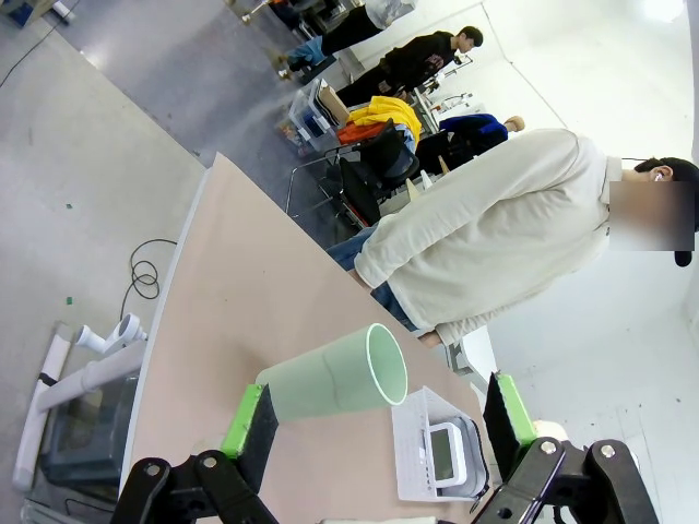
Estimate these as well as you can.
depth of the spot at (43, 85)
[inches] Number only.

41.4

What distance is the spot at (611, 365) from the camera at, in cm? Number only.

323.0

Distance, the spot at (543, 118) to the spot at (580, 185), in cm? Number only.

438.6

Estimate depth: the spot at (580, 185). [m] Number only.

0.690

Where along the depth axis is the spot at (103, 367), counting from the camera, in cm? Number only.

56.0

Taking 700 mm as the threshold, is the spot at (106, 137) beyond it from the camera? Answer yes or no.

yes

